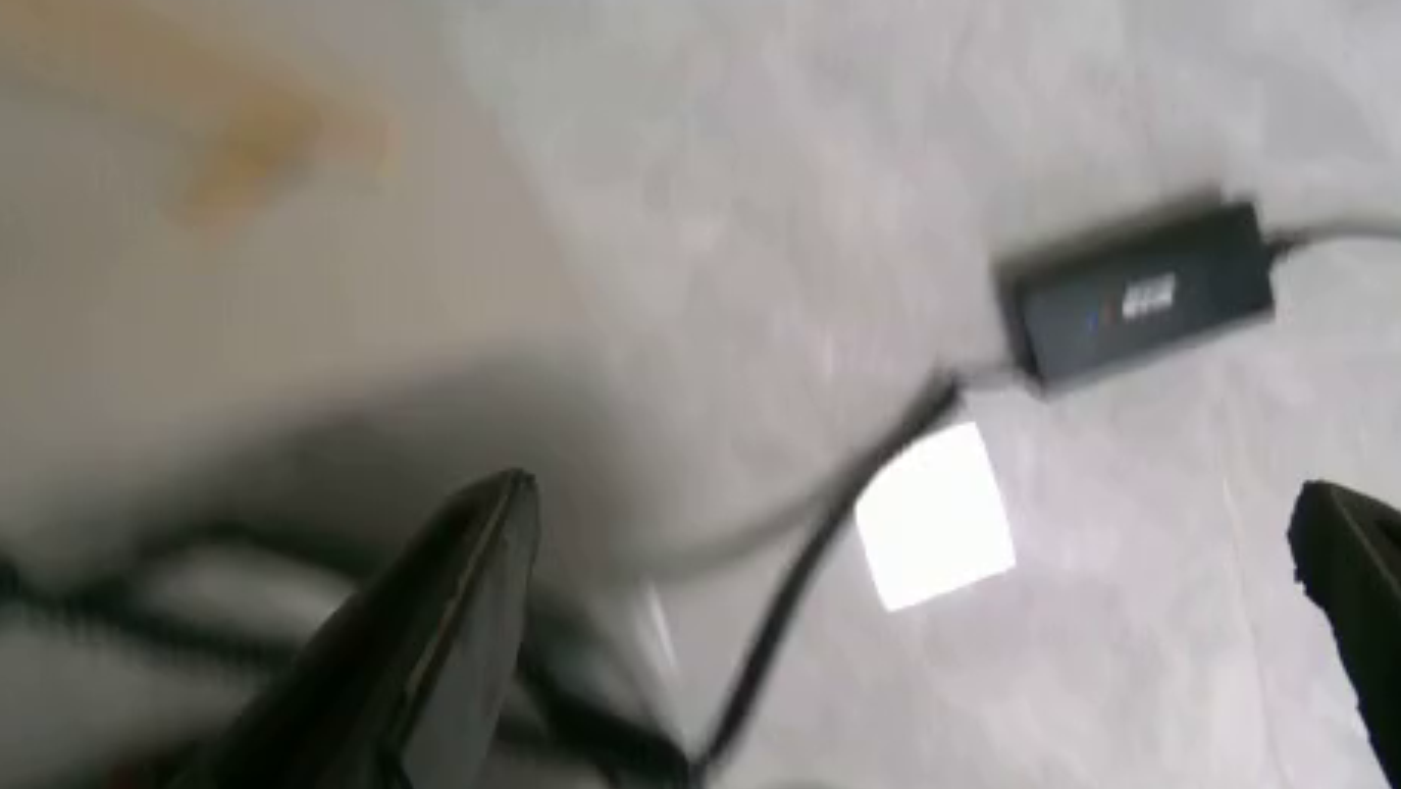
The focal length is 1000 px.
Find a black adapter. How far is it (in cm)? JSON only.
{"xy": [1130, 298], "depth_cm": 76.2}
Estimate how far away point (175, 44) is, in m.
0.624
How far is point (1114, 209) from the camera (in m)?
0.777
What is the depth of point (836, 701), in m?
0.867
